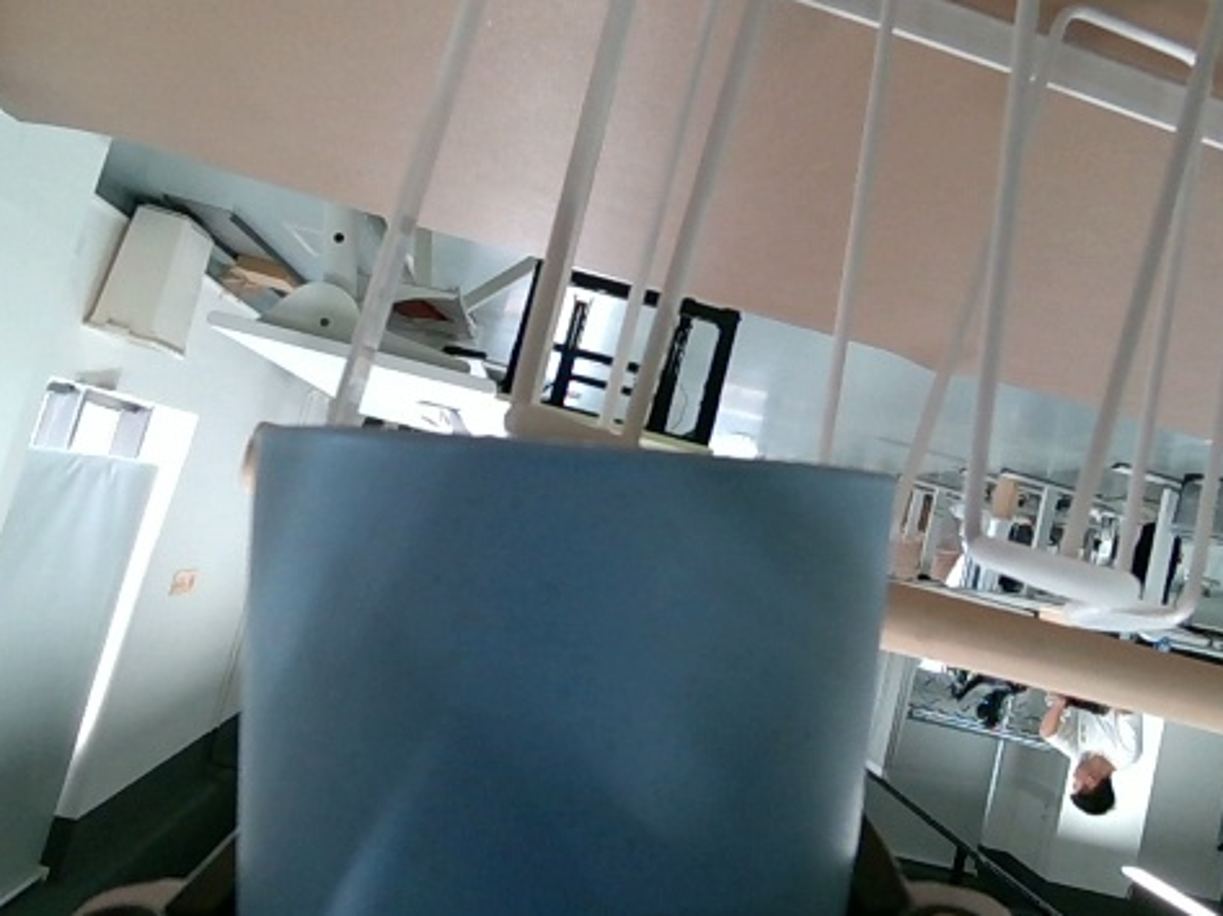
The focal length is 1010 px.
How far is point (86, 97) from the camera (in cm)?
55.0
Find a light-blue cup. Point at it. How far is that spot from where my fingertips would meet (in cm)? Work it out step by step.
Where the fingertips would meet: at (571, 801), depth ~ 16.4 cm
Light-blue cup: at (554, 728), depth ~ 9.0 cm
Ahead = object depth - fingertip depth = 9.0 - 16.4 = -7.4 cm
Right of the fingertips ~ 0.3 cm
Down from the fingertips ~ -3.5 cm
Straight-line distance = sqrt(ahead**2 + right**2 + down**2) = sqrt((-7.4)**2 + 0.3**2 + (-3.5)**2) = 8.2 cm
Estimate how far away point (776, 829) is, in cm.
9.8
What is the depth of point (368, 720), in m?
0.093
